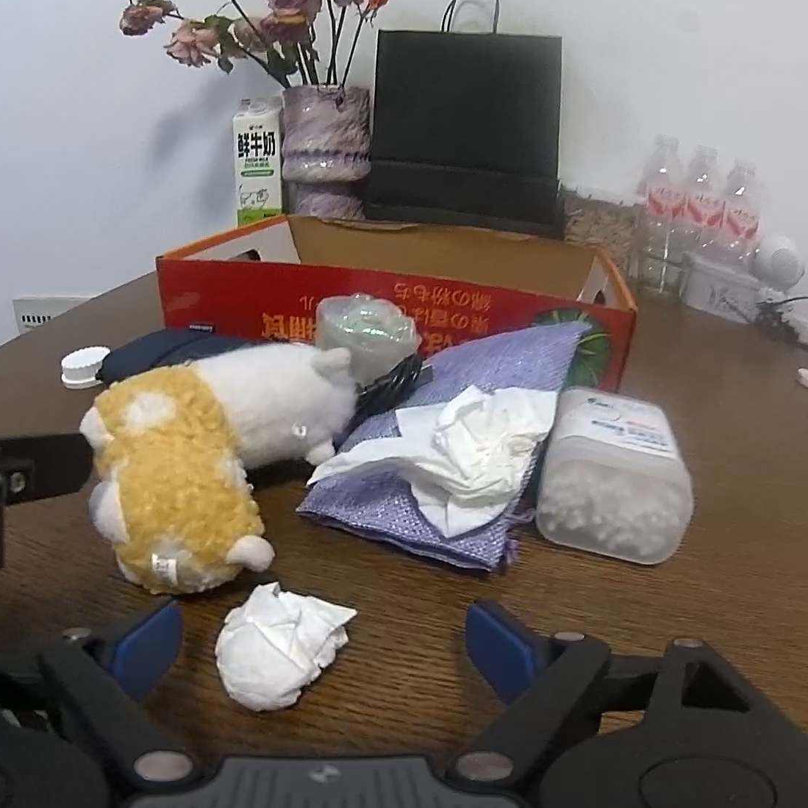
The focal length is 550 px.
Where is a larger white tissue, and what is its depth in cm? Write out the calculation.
Pixel: (279, 640)
Edges: (221, 631), (326, 667)
Span in pixels = √((326 − 221)² + (667 − 631)²) = 111 px
Actual span ≈ 3.5 cm
Depth = focal length × actual span ÷ span in pixels = 550 × 3.5 ÷ 111 = 17.3 cm
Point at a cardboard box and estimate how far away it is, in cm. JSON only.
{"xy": [258, 282], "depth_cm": 35.5}
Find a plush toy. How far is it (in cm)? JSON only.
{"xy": [176, 438], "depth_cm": 19.7}
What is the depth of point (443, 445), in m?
0.20
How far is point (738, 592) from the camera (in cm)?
19.2
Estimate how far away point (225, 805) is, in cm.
5.1
